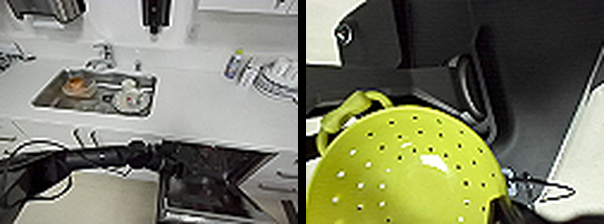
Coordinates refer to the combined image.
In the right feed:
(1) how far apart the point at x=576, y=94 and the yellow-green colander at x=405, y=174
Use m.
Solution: 0.293 metres
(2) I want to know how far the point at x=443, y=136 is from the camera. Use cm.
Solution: 16.1 centimetres
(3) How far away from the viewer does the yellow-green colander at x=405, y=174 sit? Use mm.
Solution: 167 millimetres
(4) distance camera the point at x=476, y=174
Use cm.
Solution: 15.5 centimetres
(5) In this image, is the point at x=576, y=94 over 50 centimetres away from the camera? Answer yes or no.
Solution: no
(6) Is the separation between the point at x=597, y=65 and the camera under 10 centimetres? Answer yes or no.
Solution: no
